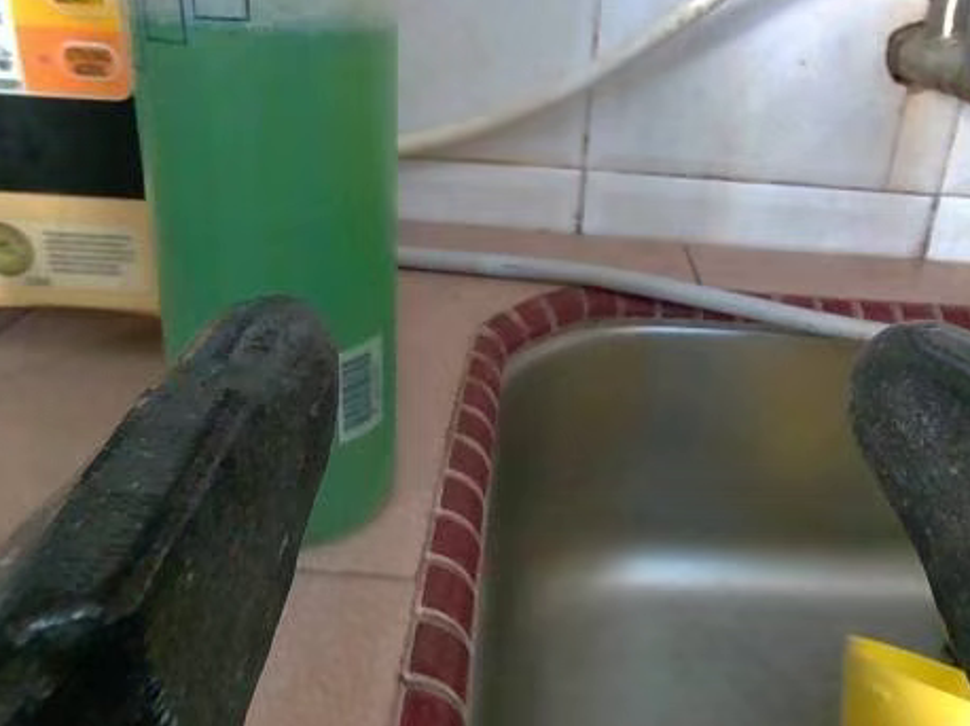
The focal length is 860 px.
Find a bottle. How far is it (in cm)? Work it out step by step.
Pixel: (270, 246)
Opposite edges: (144, 163), (398, 156)
Size in the image = √((398 − 144)² + (163 − 156)²) = 254 px
True size ≈ 5.8 cm
Depth = focal length × true size / size in the image = 860 × 5.8 / 254 = 19.6 cm
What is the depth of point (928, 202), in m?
0.459
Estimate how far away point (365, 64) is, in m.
0.189
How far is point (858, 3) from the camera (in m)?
0.420
